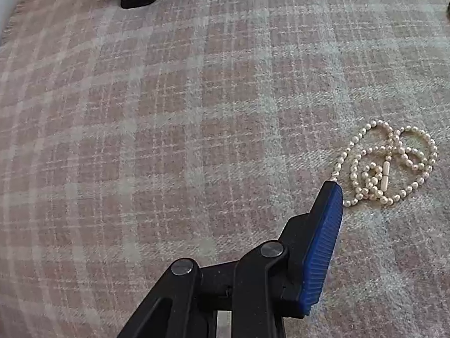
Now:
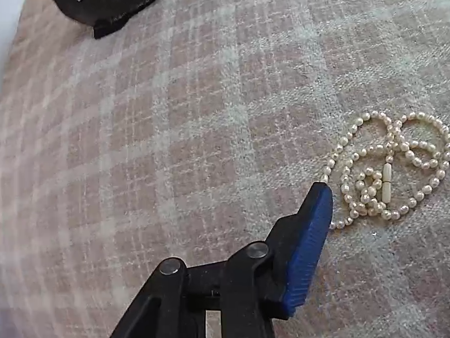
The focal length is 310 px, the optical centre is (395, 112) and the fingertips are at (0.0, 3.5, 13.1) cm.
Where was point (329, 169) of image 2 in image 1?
[342, 160]
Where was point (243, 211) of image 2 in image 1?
[267, 184]
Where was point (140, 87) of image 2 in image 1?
[173, 64]
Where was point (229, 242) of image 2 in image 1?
[253, 209]
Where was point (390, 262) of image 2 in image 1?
[382, 237]
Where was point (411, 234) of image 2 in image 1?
[399, 218]
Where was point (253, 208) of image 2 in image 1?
[277, 183]
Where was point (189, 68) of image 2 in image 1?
[224, 57]
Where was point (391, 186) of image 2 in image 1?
[388, 179]
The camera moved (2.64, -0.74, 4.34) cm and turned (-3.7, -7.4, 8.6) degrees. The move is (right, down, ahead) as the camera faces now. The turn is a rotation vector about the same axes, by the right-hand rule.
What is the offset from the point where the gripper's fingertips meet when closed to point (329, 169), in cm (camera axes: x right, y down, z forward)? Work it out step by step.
Match in image 1: (342, 160)
Lens distortion: small
Without the rotation = (342, 160) rotated by (3.7, 7.4, -8.6) degrees = (389, 144)
Disparity in x = 389 - 329 = 60 px
Pixels from centre = 389 - 395 = -6 px
Depth = (focal length · move right - pixels from centre · move ahead) / disparity = (310 · 2.64 - (-6) · 4.34) / 60 = (818.4 - (-26.04)) / 60 = 844.44 / 60 = 14.1 cm
Right of the camera = (x - centre x) · depth / focal length = (329 - 395) · 14.1 / 310 = -3.0 cm
Down from the camera = (y - centre y) · depth / focal length = (169 - 112) · 14.1 / 310 = 2.6 cm
Offset = (right, down, depth) - fingertips = (-3.0, 2.6, 14.1) - (0.0, 3.5, 13.1) = (-3.0, -0.9, 1.0) cm
Would closing now pinch that exact spot? maybe
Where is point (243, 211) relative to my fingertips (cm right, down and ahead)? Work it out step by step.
Match in image 1: (267, 184)
Lens distortion: too large to triangulate
Depth ≈ 12.5 cm
Right of the camera ≈ -7.0 cm
Down from the camera ≈ 4.6 cm
Offset = (right, down, depth) - fingertips = (-7.0, 4.6, 12.5) - (0.0, 3.5, 13.1) = (-7.0, 1.1, -0.6) cm
Would closing now pinch that exact spot? no
